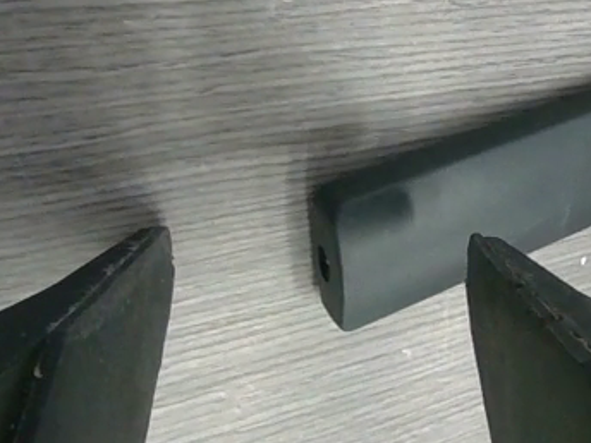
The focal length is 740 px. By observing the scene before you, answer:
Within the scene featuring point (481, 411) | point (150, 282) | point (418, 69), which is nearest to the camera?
point (150, 282)

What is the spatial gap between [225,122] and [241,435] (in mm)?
94

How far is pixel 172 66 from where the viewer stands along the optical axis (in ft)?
0.436

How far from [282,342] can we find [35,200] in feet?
0.245

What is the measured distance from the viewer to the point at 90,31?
12.3 cm

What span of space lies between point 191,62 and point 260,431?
0.359ft

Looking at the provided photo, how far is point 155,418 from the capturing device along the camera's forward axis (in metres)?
0.182

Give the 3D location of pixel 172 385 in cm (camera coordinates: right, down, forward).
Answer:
(-2.8, 3.8, 17.9)

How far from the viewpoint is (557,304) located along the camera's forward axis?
0.102 m

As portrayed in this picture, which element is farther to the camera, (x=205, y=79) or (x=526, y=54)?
(x=526, y=54)

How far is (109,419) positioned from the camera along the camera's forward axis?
0.371ft

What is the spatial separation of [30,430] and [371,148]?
3.90 inches

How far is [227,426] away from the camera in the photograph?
0.642 feet

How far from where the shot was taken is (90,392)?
104mm

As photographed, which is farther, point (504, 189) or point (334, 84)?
point (504, 189)

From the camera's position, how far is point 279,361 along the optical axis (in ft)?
0.625

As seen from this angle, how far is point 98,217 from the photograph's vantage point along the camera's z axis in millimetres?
144

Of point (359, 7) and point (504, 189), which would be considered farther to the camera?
point (504, 189)

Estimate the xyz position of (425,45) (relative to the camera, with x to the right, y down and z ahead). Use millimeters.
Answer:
(28, -37, 154)

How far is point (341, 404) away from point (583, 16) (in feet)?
0.398

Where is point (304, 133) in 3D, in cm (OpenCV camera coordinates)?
(0.2, -1.9, 15.4)

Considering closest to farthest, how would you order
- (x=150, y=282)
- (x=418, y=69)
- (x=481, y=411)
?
1. (x=150, y=282)
2. (x=418, y=69)
3. (x=481, y=411)
